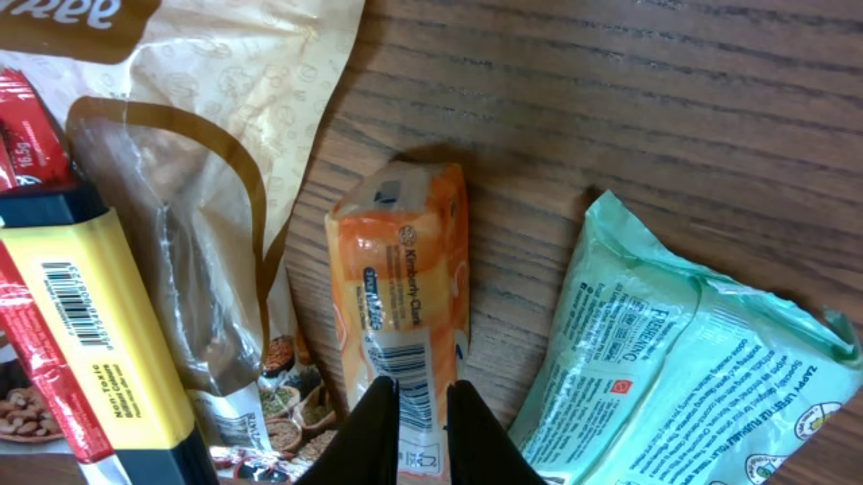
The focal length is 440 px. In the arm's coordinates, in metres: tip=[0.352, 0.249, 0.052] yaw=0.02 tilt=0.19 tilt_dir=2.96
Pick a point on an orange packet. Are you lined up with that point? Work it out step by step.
Orange packet: pixel (397, 221)
Where the gripper would land: (433, 376)
Gap right in the picture ≈ -0.008 m
Gap up in the picture ≈ 0.037 m
Picture right, in the arm's axes = (cos(yaw), sin(yaw)) = (cos(0.02), sin(0.02)) = (1.000, 0.020)
Picture up, in the arm's axes = (-sin(yaw), cos(yaw)) = (-0.020, 1.000)
Move = gap right × picture right + gap up × picture up = -0.008 × (1.000, 0.020) + 0.037 × (-0.020, 1.000) = (-0.009, 0.037) m
Target = tip + move = (0.352, 0.249) + (-0.009, 0.037) = (0.343, 0.286) m
Distance to move = √((-0.009)² + 0.037²) = 0.038 m
Lined up (within 0.02 m)? 0.038 ≥ 0.02, so no
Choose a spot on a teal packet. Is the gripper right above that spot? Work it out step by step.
Teal packet: pixel (696, 376)
Where the gripper would land: (433, 376)
Gap right in the picture ≈ 0.066 m
Gap up in the picture ≈ -0.007 m
Picture right, in the arm's axes = (cos(yaw), sin(yaw)) = (cos(0.02), sin(0.02)) = (1.000, 0.020)
Picture up, in the arm's axes = (-sin(yaw), cos(yaw)) = (-0.020, 1.000)
Move = gap right × picture right + gap up × picture up = 0.066 × (1.000, 0.020) + (-0.007) × (-0.020, 1.000) = (0.066, -0.006) m
Target = tip + move = (0.352, 0.249) + (0.066, -0.006) = (0.418, 0.243) m
Distance to move = √(0.066² + (-0.006)²) = 0.066 m
Lined up (within 0.02 m)? 0.066 ≥ 0.02, so no
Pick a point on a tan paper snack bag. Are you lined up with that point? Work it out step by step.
Tan paper snack bag: pixel (184, 85)
Where the gripper would land: (433, 376)
Gap right in the picture ≈ -0.064 m
Gap up in the picture ≈ 0.062 m
Picture right, in the arm's axes = (cos(yaw), sin(yaw)) = (cos(0.02), sin(0.02)) = (1.000, 0.020)
Picture up, in the arm's axes = (-sin(yaw), cos(yaw)) = (-0.020, 1.000)
Move = gap right × picture right + gap up × picture up = -0.064 × (1.000, 0.020) + 0.062 × (-0.020, 1.000) = (-0.065, 0.061) m
Target = tip + move = (0.352, 0.249) + (-0.065, 0.061) = (0.287, 0.310) m
Distance to move = √((-0.065)² + 0.061²) = 0.089 m
Lined up (within 0.02 m)? 0.089 ≥ 0.02, so no
